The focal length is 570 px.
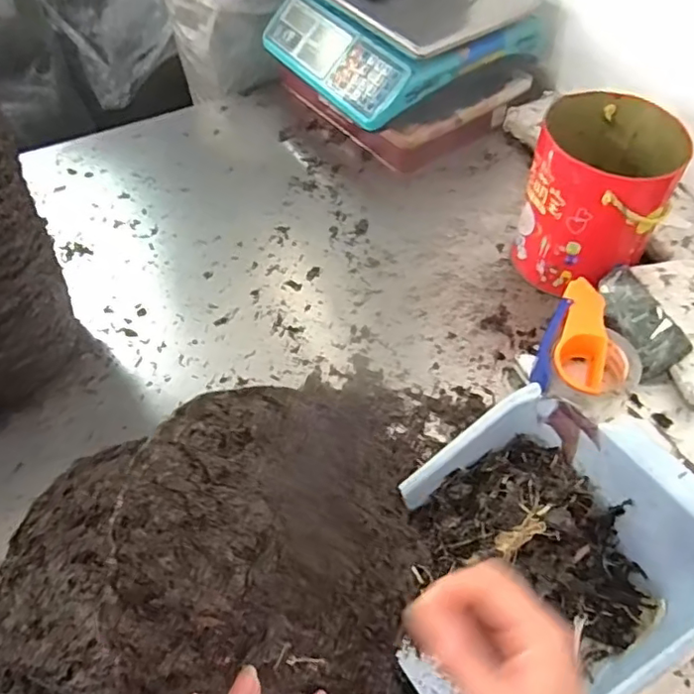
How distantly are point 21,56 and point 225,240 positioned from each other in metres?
0.915

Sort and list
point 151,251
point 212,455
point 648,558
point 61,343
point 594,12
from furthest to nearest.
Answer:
point 594,12, point 151,251, point 61,343, point 648,558, point 212,455

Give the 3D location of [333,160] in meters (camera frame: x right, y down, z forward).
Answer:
(-0.021, -0.310, 0.994)

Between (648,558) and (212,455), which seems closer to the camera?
(212,455)

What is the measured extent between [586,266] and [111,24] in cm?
140.7

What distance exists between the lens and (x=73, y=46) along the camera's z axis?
1492 millimetres

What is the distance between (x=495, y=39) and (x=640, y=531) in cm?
77.0

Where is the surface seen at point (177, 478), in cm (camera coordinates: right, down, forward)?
(-8.8, 6.9, 29.5)

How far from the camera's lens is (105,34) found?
5.024 ft

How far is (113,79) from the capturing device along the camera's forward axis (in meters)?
1.544

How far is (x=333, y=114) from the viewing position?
106.1cm

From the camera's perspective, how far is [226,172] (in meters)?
0.980

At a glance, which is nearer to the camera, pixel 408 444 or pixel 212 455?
pixel 212 455

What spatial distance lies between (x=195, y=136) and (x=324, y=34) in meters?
0.274

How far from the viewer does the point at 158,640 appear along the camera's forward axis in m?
0.272

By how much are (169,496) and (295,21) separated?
0.952m

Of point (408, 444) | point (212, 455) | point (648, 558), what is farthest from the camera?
point (408, 444)

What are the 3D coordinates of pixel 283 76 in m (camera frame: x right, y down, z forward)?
(-0.117, -0.493, 1.110)

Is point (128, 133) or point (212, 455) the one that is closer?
point (212, 455)

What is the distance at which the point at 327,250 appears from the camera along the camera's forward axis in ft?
2.792

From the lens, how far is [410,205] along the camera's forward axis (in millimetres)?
912

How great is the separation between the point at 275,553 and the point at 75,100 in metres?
1.563

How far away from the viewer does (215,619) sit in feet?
0.948
